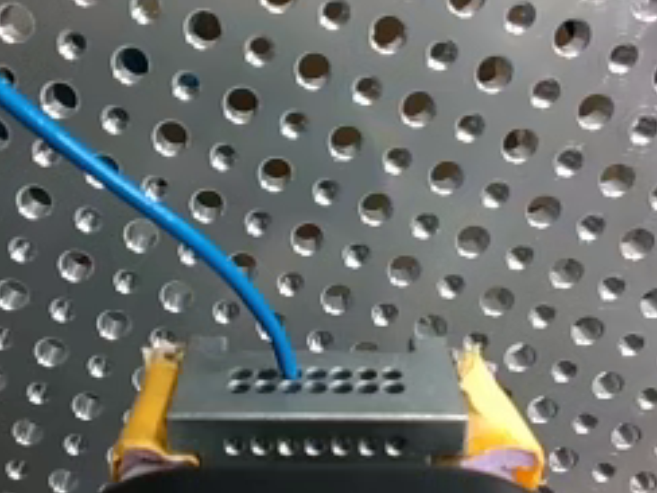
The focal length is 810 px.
Query: Where along the depth axis is the grey connector block near (319, 416), counting from the camera? (in centimetres) A rough figure will do. Answer in a sentence.
Result: It's about 10 cm away.
Query: Distance of the surface at (71, 25) from camera < 10 cm?
Result: No
Query: How far away does the surface at (502, 413) sit from the point where this was shot? (in centimetres) A rough figure will do. Tell me briefly.
Result: 11 cm from the camera.
